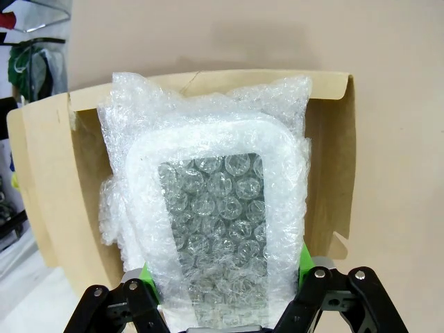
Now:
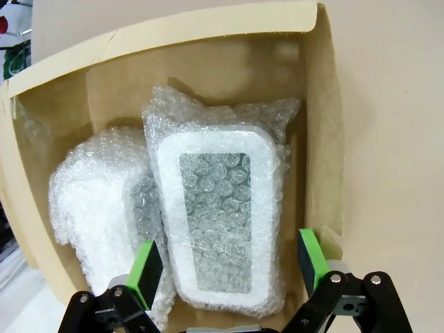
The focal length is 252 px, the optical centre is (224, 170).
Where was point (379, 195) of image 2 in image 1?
[374, 210]
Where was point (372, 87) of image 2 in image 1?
[373, 123]
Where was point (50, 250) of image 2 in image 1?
[91, 250]
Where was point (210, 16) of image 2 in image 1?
[275, 78]
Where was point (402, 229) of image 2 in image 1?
[392, 239]
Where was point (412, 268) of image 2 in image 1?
[400, 273]
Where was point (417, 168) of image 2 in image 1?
[406, 188]
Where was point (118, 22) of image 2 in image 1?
[163, 48]
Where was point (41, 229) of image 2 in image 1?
[85, 230]
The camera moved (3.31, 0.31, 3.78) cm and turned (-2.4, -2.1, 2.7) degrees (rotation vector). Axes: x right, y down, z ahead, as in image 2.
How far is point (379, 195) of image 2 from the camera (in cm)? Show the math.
Match in image 1: (374, 210)
Lens distortion: too large to triangulate
Depth ≈ 18.4 cm
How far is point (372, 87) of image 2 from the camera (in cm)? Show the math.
Match in image 1: (373, 123)
Lens distortion: too large to triangulate
Depth ≈ 15.6 cm
